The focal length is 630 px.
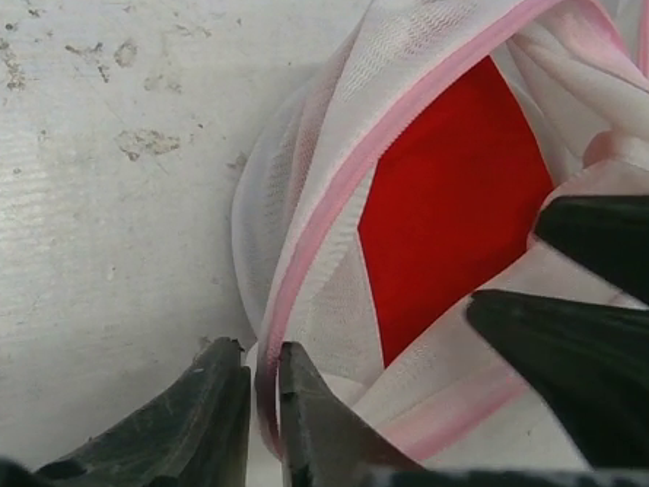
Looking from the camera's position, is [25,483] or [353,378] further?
[353,378]

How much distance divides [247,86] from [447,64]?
113mm

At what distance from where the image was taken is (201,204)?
0.231 metres

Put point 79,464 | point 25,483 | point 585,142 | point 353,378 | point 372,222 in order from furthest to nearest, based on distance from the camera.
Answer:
point 585,142, point 372,222, point 353,378, point 79,464, point 25,483

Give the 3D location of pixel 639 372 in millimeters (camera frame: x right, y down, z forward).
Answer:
(61, 25, 125)

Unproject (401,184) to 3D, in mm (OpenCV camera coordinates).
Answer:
(26, -20, 222)

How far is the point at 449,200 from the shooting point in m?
0.228

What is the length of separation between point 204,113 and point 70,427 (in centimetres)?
12.1

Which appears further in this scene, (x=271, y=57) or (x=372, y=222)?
(x=271, y=57)

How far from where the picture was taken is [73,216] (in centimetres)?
20.9

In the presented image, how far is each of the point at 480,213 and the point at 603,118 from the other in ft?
0.176

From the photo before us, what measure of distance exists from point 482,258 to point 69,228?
14.2 centimetres

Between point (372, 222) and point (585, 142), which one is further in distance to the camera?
point (585, 142)

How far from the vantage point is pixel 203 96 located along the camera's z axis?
235mm

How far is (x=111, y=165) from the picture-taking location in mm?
216

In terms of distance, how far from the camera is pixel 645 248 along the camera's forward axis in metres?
0.159

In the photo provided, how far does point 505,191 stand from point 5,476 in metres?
0.222

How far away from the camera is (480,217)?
0.229m

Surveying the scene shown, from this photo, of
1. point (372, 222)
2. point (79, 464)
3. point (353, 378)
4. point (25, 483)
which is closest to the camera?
point (25, 483)

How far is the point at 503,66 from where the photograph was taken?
0.241 metres

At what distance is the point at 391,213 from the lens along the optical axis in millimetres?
218

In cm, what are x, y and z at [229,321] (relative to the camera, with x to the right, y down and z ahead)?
(-3.6, 2.9, 23.2)

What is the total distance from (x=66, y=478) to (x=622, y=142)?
21.8 centimetres
